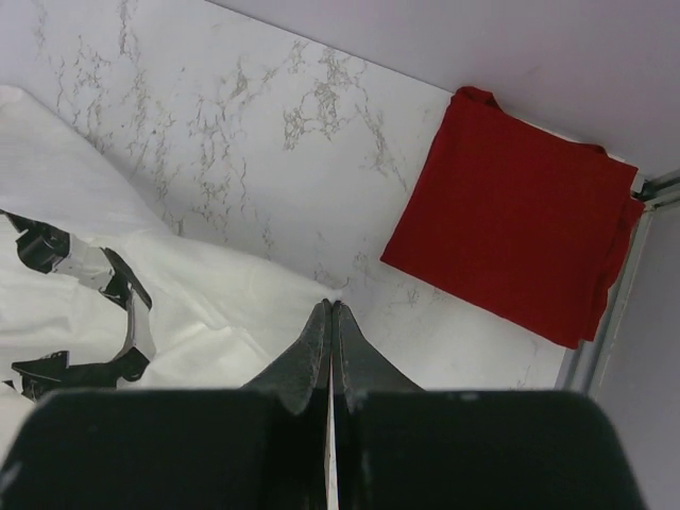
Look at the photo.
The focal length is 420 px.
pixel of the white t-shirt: <213, 308>
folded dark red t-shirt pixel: <510, 223>
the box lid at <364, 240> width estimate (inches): Not visible.
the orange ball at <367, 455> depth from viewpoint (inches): Not visible.
